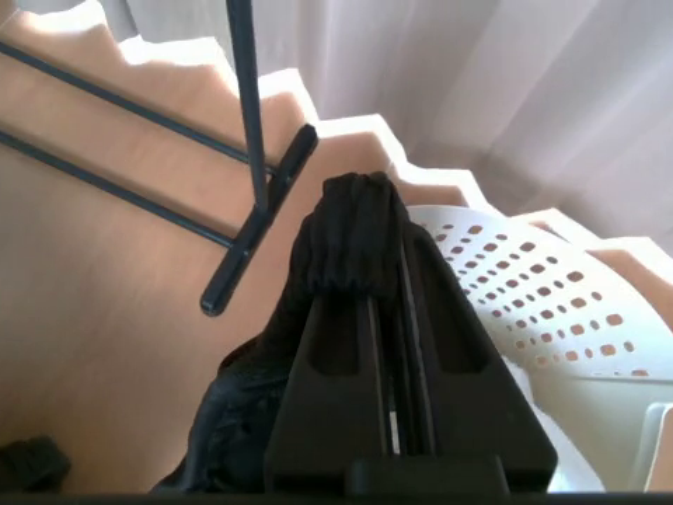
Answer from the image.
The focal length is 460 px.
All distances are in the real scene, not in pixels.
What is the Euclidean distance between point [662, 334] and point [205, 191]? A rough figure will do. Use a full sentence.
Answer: The distance from point [662, 334] to point [205, 191] is 74 cm.
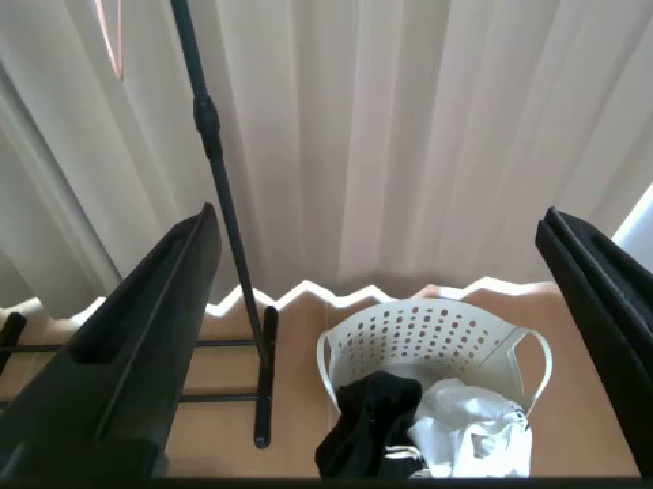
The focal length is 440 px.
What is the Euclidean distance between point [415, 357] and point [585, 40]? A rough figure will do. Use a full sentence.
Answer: The distance from point [415, 357] to point [585, 40] is 84 cm.
